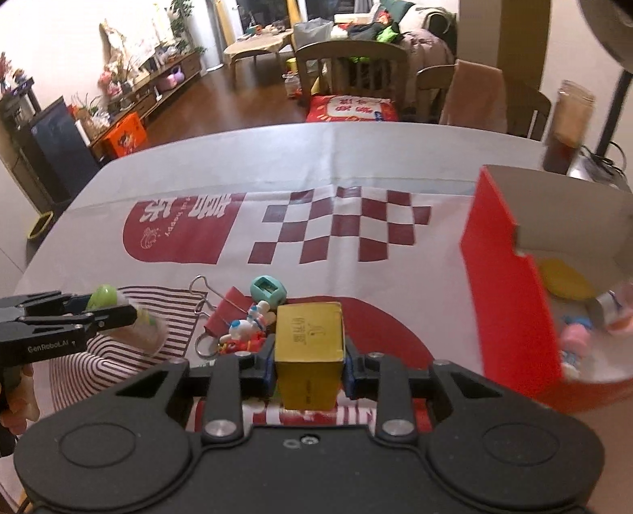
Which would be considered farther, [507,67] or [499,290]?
[507,67]

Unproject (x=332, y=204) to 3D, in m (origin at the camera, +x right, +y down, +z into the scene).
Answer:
(0.019, -0.063, 0.357)

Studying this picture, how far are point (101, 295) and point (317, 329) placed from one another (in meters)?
0.207

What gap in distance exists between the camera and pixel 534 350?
14.0 centimetres

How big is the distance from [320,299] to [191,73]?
421.5cm

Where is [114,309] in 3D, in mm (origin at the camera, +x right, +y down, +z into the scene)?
(-167, 41, 206)

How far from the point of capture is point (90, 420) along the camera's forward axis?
4.4 cm

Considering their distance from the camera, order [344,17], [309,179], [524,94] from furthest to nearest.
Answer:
[344,17] > [524,94] > [309,179]

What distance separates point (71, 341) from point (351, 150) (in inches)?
17.29

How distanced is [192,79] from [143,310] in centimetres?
426.4

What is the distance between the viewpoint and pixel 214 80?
10.788 ft

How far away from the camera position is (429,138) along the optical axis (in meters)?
0.464

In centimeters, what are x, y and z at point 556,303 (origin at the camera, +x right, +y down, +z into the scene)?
(25.4, 4.5, 24.0)

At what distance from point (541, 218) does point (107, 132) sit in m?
2.897

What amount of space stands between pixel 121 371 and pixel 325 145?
433 millimetres

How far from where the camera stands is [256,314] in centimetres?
26.4

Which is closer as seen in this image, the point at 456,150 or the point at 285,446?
the point at 285,446

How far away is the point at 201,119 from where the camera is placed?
96.59 inches

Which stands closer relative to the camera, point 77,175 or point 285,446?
point 285,446

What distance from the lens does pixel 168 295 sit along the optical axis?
0.315m

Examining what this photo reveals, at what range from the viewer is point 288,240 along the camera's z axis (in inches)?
13.67

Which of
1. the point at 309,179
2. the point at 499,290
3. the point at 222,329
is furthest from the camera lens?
the point at 309,179

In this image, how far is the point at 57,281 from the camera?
358mm
